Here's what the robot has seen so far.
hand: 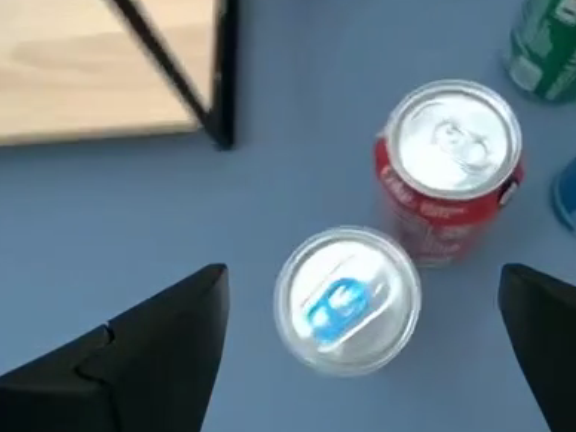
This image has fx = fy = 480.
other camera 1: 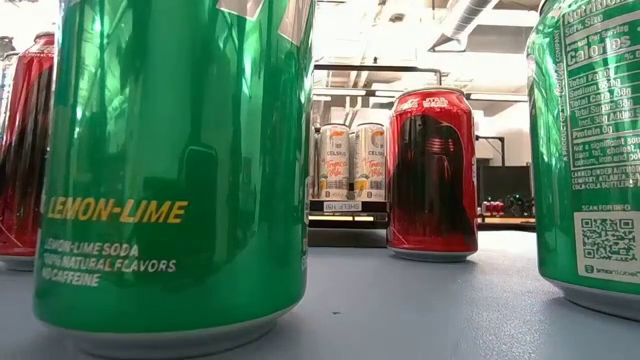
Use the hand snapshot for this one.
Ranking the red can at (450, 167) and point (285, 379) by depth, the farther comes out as point (285, 379).
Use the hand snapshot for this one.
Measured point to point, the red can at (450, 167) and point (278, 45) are 22 centimeters apart.
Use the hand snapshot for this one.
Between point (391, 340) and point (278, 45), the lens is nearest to point (391, 340).
